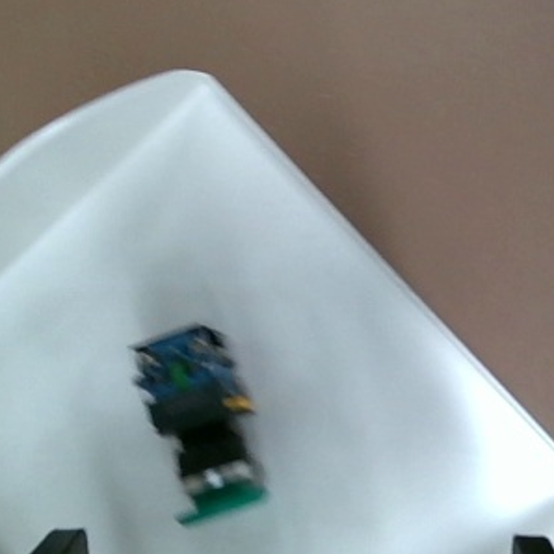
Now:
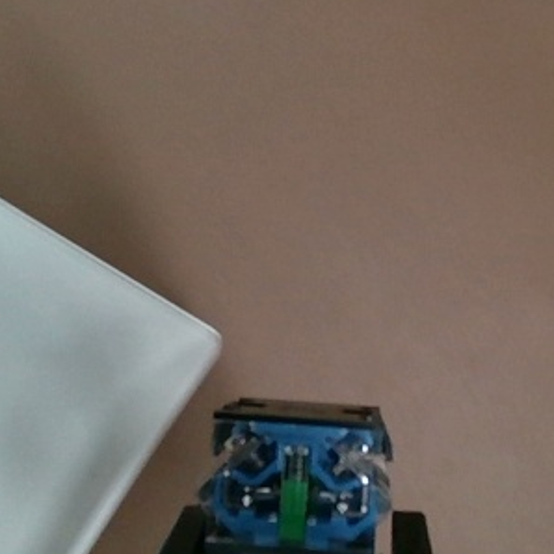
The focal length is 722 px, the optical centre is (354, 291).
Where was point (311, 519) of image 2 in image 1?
moved
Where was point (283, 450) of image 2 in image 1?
moved
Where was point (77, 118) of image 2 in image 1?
[453, 164]
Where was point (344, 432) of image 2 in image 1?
moved
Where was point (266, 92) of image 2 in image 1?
out of view
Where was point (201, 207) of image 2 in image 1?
out of view
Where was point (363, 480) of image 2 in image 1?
moved
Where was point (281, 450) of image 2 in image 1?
moved
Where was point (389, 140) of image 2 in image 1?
out of view
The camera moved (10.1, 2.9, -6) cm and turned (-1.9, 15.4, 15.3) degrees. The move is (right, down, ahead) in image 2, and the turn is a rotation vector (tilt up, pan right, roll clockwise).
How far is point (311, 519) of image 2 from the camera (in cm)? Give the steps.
Same point in image 1: it moved, so can't triangulate
Depth ~ 13.8 cm
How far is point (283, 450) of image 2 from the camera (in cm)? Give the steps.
Same point in image 1: it moved, so can't triangulate
Depth ~ 14.0 cm
